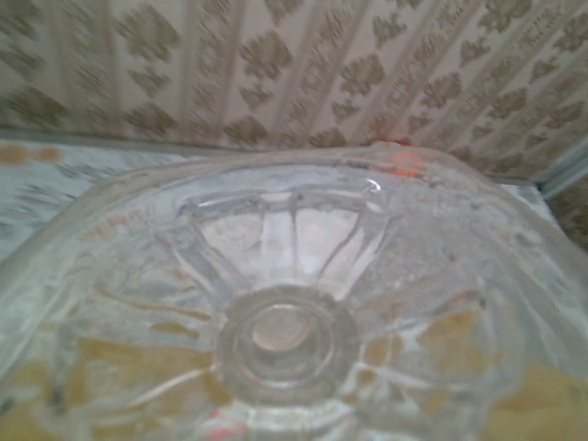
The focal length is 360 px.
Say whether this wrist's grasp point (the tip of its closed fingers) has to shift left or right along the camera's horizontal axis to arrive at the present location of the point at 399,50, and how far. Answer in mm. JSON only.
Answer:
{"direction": "right", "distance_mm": 136}

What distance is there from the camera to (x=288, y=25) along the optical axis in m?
0.429

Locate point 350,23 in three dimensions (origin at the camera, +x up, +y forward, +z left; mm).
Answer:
(244, 438, -66)

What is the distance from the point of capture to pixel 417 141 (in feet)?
2.132

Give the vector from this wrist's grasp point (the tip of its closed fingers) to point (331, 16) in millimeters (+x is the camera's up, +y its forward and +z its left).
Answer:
(280, 333, -39)

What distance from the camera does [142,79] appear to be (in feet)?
1.511

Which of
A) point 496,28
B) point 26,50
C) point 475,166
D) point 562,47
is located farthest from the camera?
point 475,166

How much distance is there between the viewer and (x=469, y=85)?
55.3 centimetres

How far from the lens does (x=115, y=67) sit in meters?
0.441

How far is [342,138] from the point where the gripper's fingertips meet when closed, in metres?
0.553

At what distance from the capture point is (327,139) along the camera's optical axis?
1.998 feet

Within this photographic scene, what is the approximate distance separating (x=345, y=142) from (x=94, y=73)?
38.8cm

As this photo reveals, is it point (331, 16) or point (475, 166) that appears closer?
point (331, 16)

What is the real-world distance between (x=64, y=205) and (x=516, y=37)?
63.8 centimetres

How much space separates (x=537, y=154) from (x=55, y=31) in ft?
2.800

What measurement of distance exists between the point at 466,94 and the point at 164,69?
45.3 cm

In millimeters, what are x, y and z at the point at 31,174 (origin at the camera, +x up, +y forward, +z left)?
(59, 448, 336)

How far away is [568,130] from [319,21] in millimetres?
568

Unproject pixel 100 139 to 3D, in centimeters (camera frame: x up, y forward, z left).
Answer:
(12.0, 52.2, 28.9)

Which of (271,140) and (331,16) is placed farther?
(271,140)

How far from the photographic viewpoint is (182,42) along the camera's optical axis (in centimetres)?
42.8

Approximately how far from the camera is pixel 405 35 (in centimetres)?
46.3

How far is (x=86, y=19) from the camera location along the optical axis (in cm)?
38.9

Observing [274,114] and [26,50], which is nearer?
[26,50]

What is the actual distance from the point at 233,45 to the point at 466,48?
31.9 centimetres

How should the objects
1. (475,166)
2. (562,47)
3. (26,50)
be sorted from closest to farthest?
(26,50) < (562,47) < (475,166)
